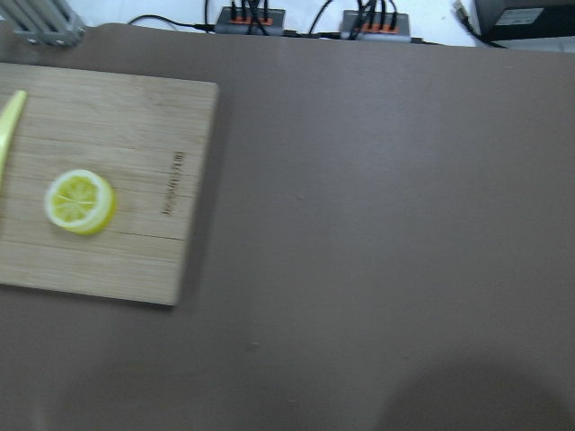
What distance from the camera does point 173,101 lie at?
0.45 meters

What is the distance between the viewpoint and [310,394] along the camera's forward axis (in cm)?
39.1

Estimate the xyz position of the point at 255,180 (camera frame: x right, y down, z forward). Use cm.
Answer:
(-3.5, -3.5, 44.0)

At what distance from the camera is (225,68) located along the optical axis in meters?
0.47

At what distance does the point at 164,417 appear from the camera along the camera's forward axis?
0.39 metres

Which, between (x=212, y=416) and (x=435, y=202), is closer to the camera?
(x=212, y=416)

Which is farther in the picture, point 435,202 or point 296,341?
point 435,202

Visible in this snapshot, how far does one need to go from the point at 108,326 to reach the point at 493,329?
14.81 inches

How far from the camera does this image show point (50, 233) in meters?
0.42

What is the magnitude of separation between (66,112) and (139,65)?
9.5 centimetres

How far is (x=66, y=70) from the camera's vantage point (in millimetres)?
458

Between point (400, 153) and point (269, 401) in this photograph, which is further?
point (400, 153)

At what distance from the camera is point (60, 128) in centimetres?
44.1

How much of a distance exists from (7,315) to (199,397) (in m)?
0.21

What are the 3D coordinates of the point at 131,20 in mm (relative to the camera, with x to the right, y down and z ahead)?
(-225, -279, 595)

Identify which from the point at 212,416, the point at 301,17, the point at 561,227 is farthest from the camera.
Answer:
the point at 301,17

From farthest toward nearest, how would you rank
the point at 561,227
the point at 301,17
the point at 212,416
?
the point at 301,17
the point at 561,227
the point at 212,416

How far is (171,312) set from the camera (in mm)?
412

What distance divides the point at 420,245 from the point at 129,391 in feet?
1.04

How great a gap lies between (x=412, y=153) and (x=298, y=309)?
20.3 centimetres

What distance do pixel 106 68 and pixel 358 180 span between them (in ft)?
1.02

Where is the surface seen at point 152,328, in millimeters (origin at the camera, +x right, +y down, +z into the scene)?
(-134, 112, 408)

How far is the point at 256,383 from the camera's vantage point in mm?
395
